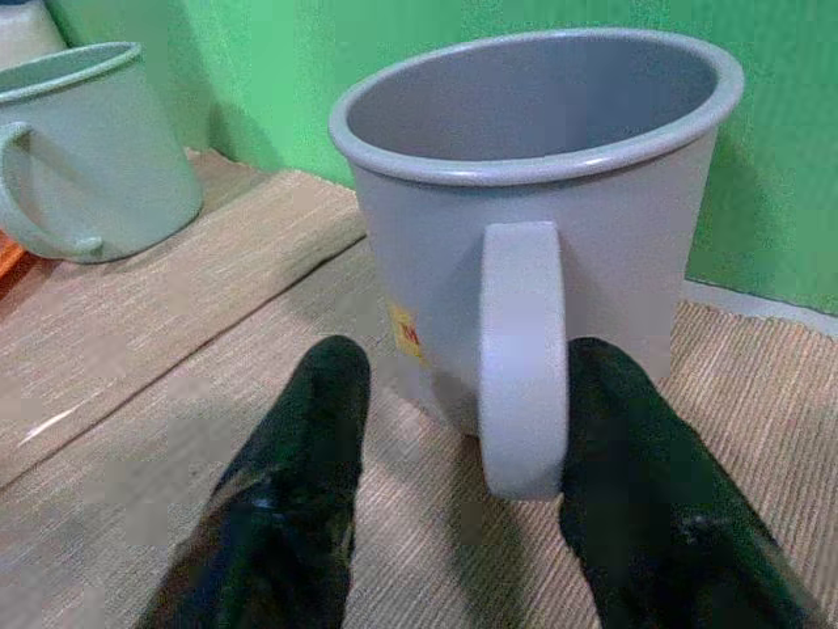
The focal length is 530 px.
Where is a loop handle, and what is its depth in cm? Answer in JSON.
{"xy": [536, 236], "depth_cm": 9.3}
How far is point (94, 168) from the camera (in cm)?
24.3
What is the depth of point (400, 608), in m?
0.120
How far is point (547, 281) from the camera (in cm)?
8.3
